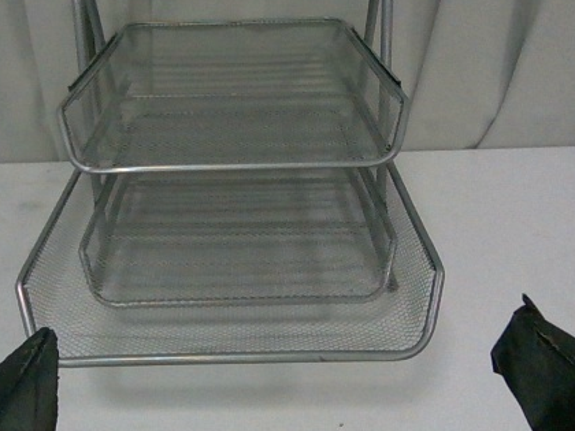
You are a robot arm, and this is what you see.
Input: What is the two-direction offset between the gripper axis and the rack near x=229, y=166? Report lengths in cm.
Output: Move 0.1 cm right and 9.8 cm down.
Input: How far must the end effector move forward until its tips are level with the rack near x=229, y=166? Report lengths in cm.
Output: 27.3 cm from the fingertips.
